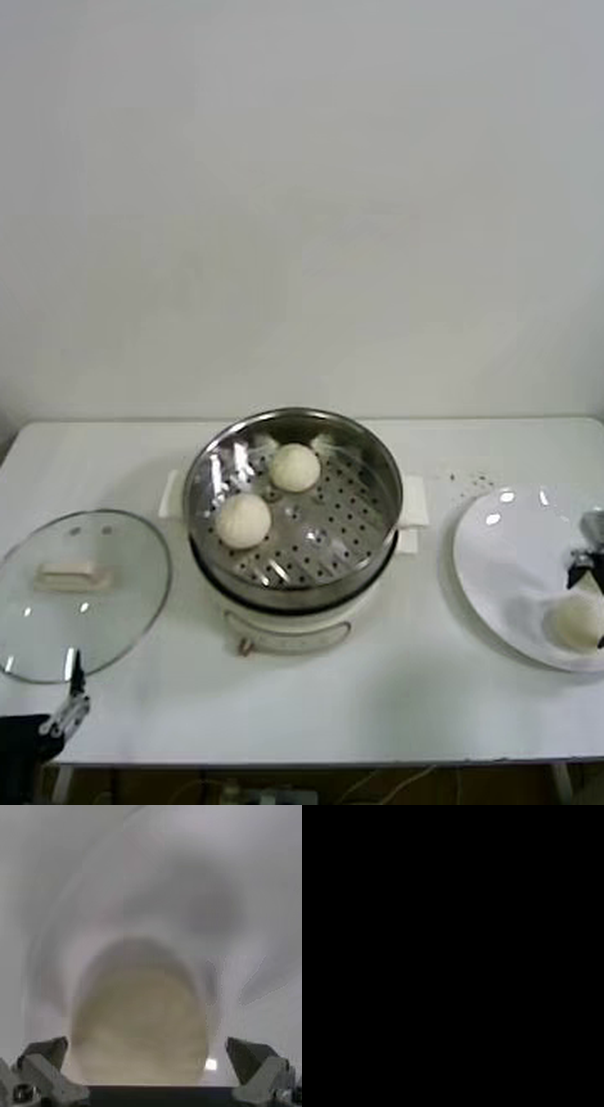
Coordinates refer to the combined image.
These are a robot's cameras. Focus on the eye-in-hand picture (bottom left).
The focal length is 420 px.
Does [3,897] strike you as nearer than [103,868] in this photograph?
No

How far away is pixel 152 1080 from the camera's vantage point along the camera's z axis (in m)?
0.273

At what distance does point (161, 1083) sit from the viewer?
10.71 inches

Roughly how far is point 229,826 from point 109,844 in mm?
71

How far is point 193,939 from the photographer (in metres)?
0.259

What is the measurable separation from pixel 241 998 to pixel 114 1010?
0.078 metres

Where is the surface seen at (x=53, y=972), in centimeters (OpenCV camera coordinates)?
(-5.7, 1.0, 24.2)

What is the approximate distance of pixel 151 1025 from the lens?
266 mm

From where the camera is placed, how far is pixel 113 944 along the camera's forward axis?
25.1 cm

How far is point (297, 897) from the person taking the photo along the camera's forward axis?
0.854 feet

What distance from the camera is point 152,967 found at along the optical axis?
258 millimetres

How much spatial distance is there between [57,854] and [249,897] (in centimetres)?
12.2

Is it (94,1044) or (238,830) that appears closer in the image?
(238,830)

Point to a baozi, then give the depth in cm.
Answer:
(139,1018), 26.6 cm

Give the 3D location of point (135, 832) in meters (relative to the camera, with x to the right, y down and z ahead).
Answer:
(-0.009, -0.070, 0.237)

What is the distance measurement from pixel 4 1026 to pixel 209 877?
157 millimetres

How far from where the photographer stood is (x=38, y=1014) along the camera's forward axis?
0.798 feet
